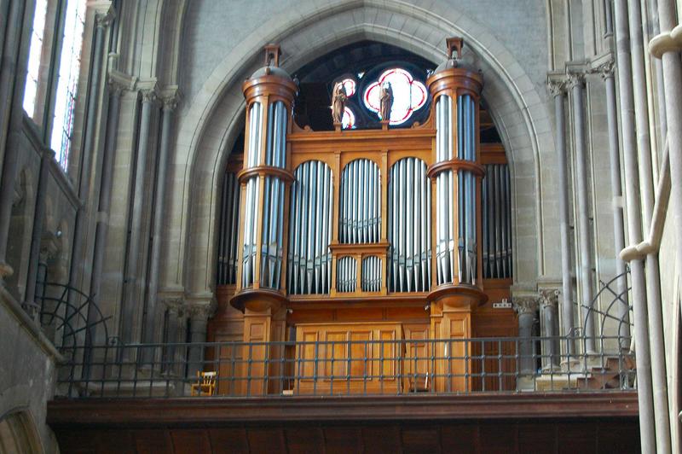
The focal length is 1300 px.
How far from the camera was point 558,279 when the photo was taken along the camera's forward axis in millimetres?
21250

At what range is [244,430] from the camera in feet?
59.7

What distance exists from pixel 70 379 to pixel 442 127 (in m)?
7.85

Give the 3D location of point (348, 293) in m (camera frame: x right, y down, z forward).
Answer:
(0.12, 1.12, 21.78)

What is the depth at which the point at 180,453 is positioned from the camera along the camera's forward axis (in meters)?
18.5

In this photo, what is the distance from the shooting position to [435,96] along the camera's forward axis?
75.0 feet

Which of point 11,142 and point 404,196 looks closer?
point 11,142

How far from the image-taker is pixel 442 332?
21109 mm

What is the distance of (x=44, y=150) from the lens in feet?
61.5

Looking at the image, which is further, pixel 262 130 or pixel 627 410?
pixel 262 130

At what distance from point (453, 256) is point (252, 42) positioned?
596 cm

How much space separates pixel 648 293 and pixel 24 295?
8444 millimetres

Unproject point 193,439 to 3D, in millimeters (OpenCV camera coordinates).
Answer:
(-2094, 3011, 18359)

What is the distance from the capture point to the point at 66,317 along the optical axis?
1916 centimetres

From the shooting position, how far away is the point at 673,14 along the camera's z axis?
1319 cm

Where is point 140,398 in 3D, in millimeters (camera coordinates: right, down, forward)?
(-2808, 2403, 18141)

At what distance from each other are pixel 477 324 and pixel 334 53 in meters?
6.60

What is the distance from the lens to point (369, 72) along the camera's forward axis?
25859 millimetres

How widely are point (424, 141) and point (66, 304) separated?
7.29 m

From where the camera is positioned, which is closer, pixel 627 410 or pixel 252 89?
pixel 627 410

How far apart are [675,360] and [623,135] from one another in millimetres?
4217
